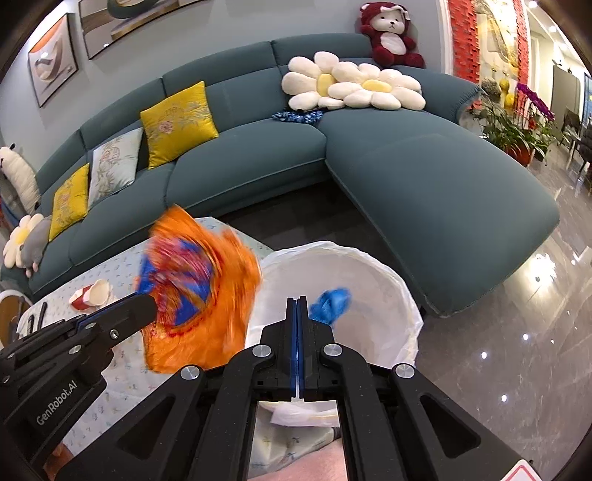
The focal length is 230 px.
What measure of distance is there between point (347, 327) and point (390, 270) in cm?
20.1

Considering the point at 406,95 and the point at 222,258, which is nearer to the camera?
the point at 222,258

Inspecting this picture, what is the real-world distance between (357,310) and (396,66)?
1.61m

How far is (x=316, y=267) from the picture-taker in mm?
372

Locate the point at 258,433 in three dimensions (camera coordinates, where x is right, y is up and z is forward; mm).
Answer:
(-48, -226, 211)

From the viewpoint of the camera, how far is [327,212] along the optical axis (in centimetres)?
112.0

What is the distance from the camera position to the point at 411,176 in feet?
1.77

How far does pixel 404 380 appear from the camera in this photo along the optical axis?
60 millimetres

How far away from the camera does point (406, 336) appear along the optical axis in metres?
0.25

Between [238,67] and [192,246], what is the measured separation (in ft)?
4.71

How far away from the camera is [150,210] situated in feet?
2.64

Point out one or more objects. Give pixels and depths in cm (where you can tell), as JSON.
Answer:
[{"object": "blue scrap", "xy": [331, 302]}, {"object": "bag", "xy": [384, 270], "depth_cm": 31.2}]

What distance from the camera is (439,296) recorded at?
40.4 centimetres

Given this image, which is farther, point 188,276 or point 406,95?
point 406,95

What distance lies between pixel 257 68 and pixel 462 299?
4.945ft

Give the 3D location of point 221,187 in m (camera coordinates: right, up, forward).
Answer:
(-0.293, 0.239, 0.830)

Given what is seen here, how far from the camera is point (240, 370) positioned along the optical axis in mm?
68

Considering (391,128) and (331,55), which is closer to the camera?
(391,128)
